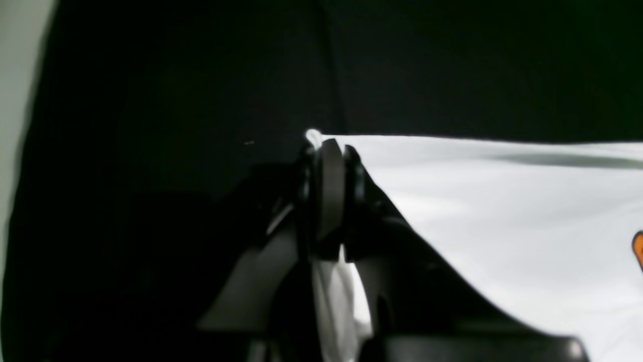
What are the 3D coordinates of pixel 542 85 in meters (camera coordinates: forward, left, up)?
(0.234, -0.187, 0.085)

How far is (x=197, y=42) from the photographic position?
0.694ft

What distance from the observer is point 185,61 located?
205 millimetres

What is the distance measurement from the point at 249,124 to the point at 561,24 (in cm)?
31.3

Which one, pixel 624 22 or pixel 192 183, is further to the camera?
pixel 624 22

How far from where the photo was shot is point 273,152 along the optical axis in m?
0.189

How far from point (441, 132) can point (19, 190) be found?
28.2 centimetres

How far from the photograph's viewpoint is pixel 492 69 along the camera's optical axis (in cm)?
23.4

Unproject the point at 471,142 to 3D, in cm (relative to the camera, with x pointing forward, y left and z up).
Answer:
(19.6, -10.4, 3.0)

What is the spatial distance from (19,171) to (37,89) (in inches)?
2.40

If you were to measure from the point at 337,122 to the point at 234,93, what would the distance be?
0.258 feet

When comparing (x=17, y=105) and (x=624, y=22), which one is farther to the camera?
(x=624, y=22)

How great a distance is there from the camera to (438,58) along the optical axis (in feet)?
0.759

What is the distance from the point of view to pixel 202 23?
0.217m

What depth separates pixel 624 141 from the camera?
224 mm

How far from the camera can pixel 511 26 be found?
253 millimetres

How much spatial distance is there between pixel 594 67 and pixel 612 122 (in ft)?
0.192

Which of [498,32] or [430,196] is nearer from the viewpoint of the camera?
[430,196]

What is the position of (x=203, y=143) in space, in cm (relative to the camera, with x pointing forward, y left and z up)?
(18.6, 8.5, 2.8)

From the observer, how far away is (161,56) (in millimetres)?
204

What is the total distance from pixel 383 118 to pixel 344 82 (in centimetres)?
4.2
